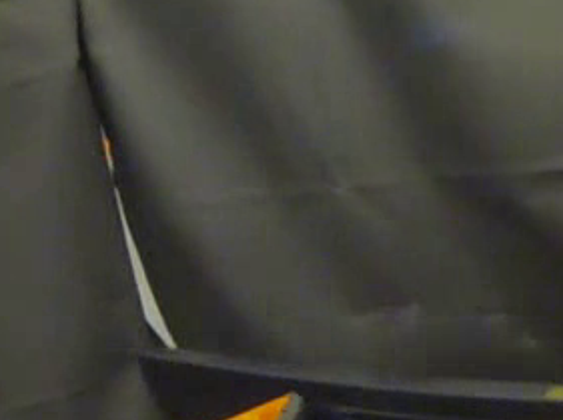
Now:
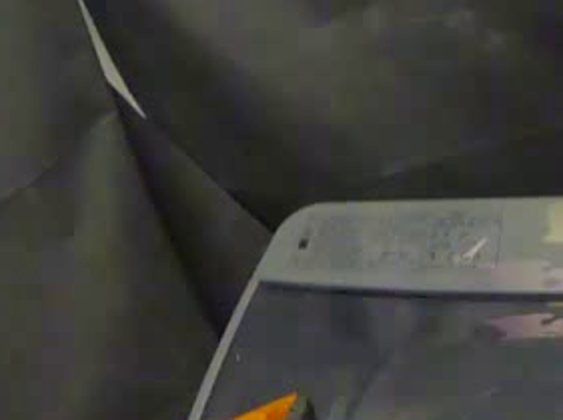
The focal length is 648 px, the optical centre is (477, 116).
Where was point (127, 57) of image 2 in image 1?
[171, 310]
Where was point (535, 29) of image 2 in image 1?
out of view
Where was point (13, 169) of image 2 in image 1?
[44, 385]
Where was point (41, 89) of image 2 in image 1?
[82, 322]
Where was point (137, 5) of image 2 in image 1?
[185, 263]
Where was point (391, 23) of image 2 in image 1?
[428, 320]
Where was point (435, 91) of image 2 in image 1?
[464, 385]
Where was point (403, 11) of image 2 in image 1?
[441, 310]
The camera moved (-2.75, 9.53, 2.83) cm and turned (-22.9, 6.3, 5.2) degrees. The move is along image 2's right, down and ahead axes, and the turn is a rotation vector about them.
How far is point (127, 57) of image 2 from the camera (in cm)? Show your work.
Match in image 1: (171, 310)
Lens distortion: too large to triangulate
Depth: about 64.1 cm
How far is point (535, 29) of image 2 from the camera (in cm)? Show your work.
Match in image 1: out of view, so can't triangulate
Depth: about 68.2 cm
